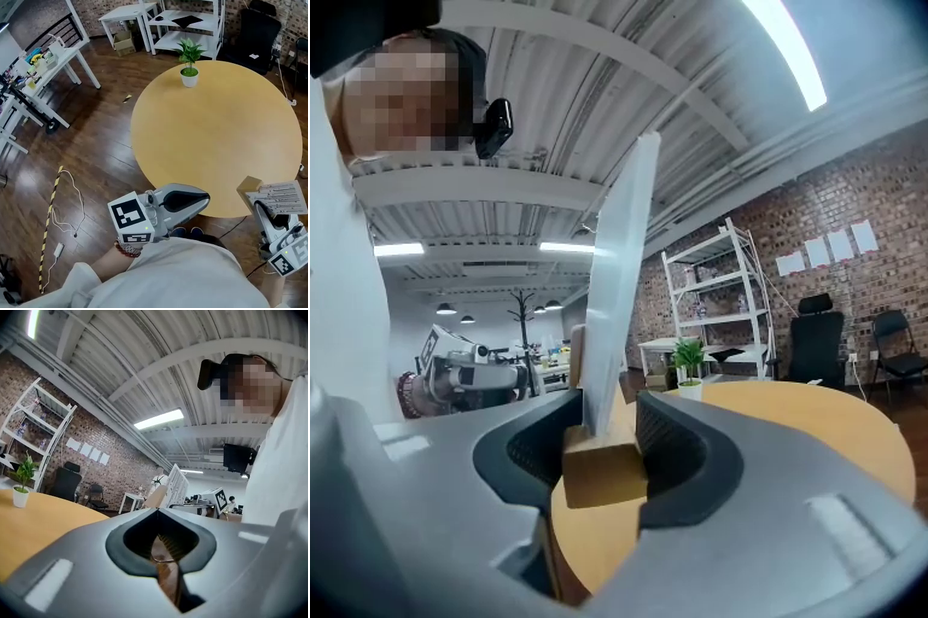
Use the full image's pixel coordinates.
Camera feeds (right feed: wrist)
Question: Estimate how far the spot at pixel (697, 324) lies from the spot at pixel (712, 325) in the physical scene. [cm]
Answer: Taking depth into account, the spot at pixel (712, 325) and the spot at pixel (697, 324) are 66 cm apart.

Question: the depth at the spot at pixel (648, 309)? [cm]
Answer: From the lens, the spot at pixel (648, 309) is about 384 cm away.

Question: Tell me if the spot at pixel (709, 235) is beyond 600 cm from the camera. Answer yes or no.
Answer: no

